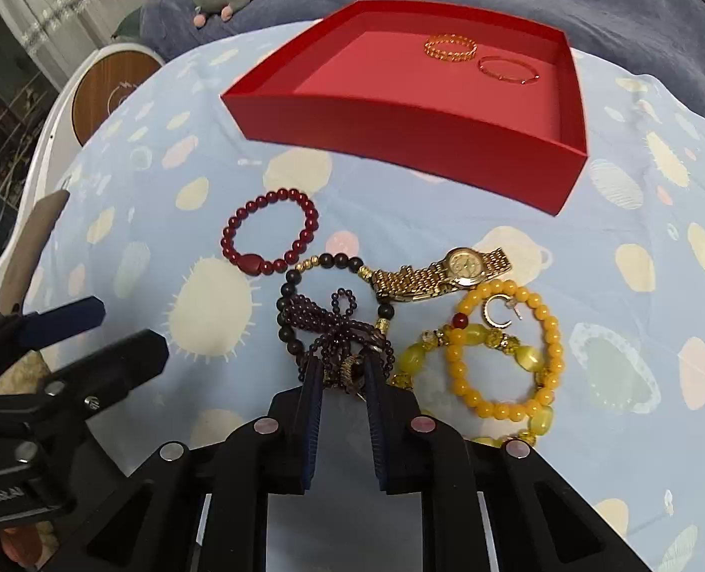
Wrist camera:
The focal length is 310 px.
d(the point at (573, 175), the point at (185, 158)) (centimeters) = 30.0
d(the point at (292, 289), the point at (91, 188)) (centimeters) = 35.7
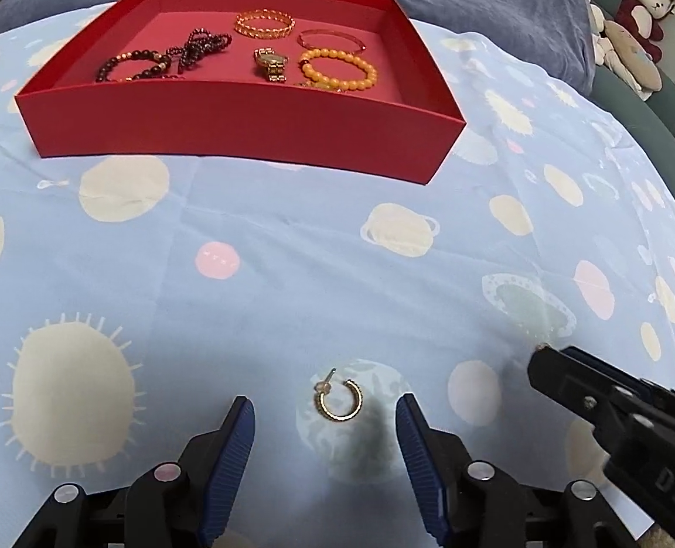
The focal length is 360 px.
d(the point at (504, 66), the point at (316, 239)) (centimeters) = 41.4
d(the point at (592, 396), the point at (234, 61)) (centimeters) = 29.9
